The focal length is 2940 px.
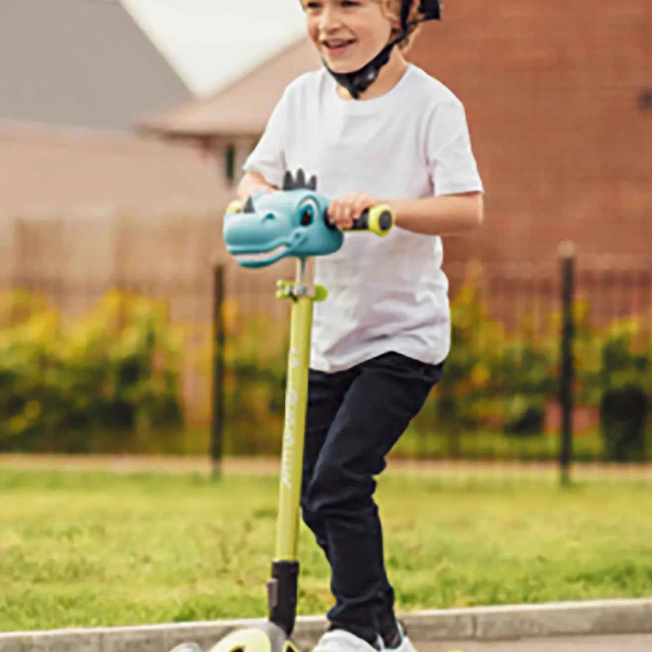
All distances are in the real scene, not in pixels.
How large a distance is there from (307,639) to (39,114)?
53538mm

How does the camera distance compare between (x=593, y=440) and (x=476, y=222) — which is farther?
(x=593, y=440)

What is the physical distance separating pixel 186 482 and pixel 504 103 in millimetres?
8627

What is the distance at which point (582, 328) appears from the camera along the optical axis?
25.0 meters

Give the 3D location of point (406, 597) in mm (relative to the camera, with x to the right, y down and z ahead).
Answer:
(319, 1076, 11648)

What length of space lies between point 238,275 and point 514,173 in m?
3.30

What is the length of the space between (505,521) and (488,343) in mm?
8455

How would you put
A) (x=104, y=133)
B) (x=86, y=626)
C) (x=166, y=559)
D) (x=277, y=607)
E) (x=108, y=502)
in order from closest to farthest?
(x=277, y=607) < (x=86, y=626) < (x=166, y=559) < (x=108, y=502) < (x=104, y=133)

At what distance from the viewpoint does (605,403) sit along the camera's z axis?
79.7 ft

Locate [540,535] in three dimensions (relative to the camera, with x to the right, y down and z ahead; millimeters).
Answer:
(1101, 1075, 15102)

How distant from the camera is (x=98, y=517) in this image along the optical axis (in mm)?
16051

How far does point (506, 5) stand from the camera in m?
28.3

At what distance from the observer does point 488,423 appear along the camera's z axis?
2449cm

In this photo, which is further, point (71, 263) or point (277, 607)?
point (71, 263)

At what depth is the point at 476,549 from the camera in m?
13.9

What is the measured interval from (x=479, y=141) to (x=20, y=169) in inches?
550

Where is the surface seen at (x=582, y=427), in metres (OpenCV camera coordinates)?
(2.35, 0.93, 26.95)

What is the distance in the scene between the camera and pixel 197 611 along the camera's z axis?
10.8 m

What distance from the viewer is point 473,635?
11.0m

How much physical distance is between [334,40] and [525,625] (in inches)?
144

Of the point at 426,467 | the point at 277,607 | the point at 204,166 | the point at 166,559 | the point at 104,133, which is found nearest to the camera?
the point at 277,607

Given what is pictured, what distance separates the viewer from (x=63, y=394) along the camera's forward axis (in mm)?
25629

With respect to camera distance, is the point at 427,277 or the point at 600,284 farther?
the point at 600,284
